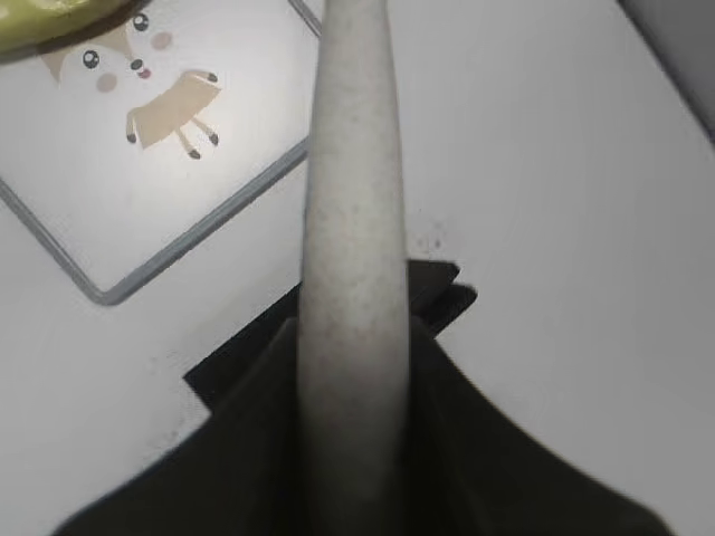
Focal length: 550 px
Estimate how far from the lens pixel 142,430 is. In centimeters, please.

35.2 centimetres.

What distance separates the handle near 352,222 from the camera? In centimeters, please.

9.4 centimetres.

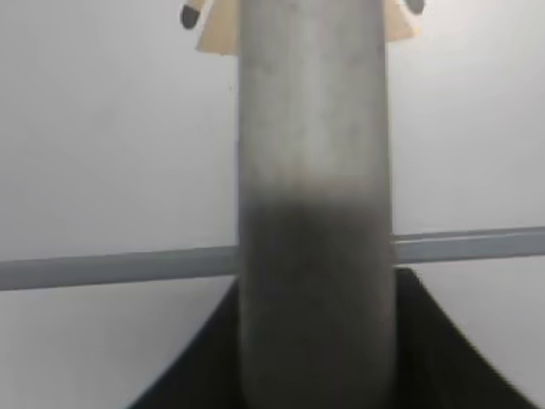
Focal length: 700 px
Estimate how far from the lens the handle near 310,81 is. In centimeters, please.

9.1 centimetres.

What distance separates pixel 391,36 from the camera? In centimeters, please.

19.2 centimetres.

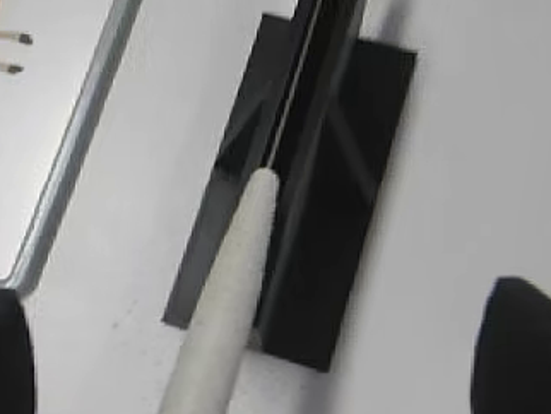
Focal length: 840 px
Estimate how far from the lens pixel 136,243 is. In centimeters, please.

39.0 centimetres.

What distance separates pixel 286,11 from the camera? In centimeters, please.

41.1 centimetres.

